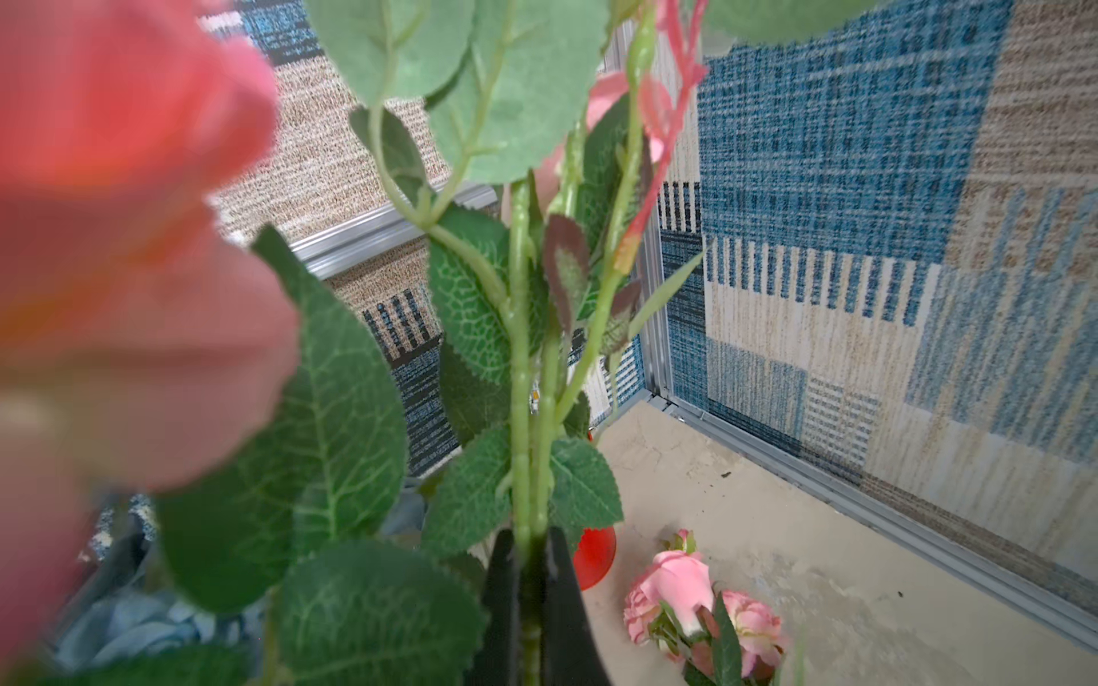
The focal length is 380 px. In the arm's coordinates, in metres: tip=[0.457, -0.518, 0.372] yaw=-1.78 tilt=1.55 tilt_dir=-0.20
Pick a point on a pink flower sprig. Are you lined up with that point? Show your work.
Pink flower sprig: pixel (627, 244)
Spot straight below the gripper: (531, 549)
Gap right in the picture ≈ 0.037 m
Gap up in the picture ≈ 0.028 m
Picture right, in the arm's axes = (cos(yaw), sin(yaw)) = (cos(-1.78), sin(-1.78)) = (-0.208, -0.978)
Picture up, in the arm's axes = (-sin(yaw), cos(yaw)) = (0.978, -0.208)
Move = gap right × picture right + gap up × picture up = 0.037 × (-0.208, -0.978) + 0.028 × (0.978, -0.208) = (0.020, -0.042) m
Target = tip + move = (0.457, -0.518) + (0.020, -0.042) = (0.477, -0.560) m
Distance to move = √(0.020² + (-0.042)²) = 0.047 m
Lined up (within 0.02 m)? 0.047 ≥ 0.02, so no
